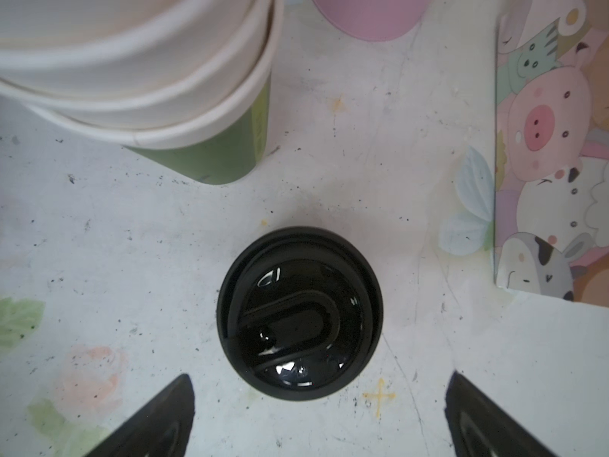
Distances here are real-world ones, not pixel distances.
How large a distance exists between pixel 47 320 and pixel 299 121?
0.209 metres

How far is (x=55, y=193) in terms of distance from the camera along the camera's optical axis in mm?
179

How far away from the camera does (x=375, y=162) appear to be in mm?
198

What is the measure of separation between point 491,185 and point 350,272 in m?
0.164

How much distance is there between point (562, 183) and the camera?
0.153m

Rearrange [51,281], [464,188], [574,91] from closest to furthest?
[574,91] → [51,281] → [464,188]

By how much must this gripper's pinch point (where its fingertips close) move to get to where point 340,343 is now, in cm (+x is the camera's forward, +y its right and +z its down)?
(3.8, 1.4, 0.1)

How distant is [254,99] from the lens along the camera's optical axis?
0.090 metres

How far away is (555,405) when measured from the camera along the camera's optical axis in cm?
19.8

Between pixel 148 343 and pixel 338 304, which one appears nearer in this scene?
pixel 338 304

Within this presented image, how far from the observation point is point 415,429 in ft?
0.612

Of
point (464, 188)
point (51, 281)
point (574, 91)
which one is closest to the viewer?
point (574, 91)

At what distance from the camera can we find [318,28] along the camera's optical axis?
0.661 feet

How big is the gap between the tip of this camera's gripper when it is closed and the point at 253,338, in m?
0.045

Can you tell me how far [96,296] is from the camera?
0.176m

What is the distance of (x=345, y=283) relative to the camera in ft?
0.418

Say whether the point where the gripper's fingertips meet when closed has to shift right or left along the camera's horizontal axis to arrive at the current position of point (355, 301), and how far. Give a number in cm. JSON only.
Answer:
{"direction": "right", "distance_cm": 2.2}

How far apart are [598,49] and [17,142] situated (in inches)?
13.99

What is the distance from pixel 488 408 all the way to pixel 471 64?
244mm

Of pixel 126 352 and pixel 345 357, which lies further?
pixel 126 352

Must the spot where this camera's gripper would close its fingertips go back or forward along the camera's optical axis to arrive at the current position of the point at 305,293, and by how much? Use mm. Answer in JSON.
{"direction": "forward", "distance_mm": 33}

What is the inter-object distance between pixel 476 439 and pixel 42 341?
0.796ft

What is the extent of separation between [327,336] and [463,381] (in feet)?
0.197

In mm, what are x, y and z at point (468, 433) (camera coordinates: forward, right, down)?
(73, 51, 59)

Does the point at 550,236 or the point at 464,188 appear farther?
the point at 464,188

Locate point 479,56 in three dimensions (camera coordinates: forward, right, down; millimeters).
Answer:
(213, 148, -135)

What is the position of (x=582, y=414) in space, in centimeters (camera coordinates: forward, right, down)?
(19.9, 24.3, 15.1)
